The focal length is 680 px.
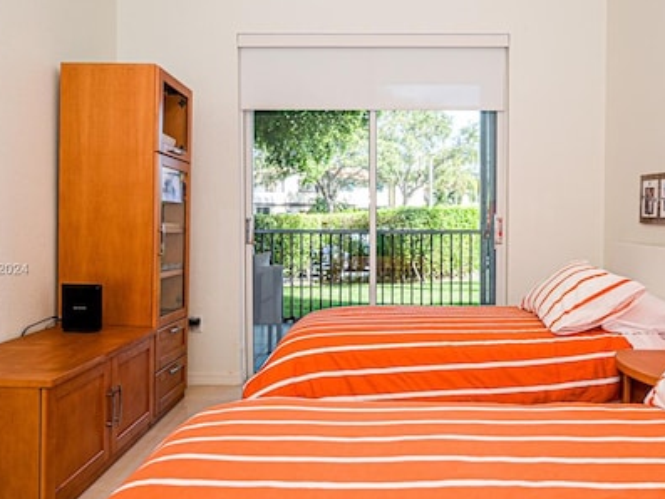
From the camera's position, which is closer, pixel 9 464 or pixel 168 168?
pixel 9 464

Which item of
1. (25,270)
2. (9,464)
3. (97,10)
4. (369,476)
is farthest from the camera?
(97,10)

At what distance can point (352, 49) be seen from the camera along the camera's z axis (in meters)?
4.49

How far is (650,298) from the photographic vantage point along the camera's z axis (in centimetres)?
289

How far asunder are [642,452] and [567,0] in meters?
3.72

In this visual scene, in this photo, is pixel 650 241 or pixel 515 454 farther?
pixel 650 241

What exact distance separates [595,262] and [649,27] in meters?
1.49

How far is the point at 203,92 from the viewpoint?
451cm

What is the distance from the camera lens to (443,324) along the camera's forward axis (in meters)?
3.03

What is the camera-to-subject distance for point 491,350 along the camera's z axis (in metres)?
2.61

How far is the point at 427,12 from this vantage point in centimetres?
443

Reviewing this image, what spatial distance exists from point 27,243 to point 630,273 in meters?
3.15

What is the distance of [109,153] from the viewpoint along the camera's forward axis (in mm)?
3577

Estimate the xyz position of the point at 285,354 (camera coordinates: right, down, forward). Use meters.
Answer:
(-0.19, 0.42, 2.70)

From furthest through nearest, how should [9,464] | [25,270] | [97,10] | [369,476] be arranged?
[97,10] > [25,270] > [9,464] > [369,476]

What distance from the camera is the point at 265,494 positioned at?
1.19 m

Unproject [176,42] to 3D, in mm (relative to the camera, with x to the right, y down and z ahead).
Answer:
(-1016, -1350, 4491)

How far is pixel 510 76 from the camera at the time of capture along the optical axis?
444 centimetres

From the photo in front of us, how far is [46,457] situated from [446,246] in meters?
3.04

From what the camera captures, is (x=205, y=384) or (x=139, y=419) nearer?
(x=139, y=419)

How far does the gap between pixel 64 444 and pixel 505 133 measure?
10.8ft

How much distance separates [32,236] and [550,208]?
3.12 meters

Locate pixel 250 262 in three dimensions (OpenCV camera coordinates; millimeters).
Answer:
(-555, 88, 4606)
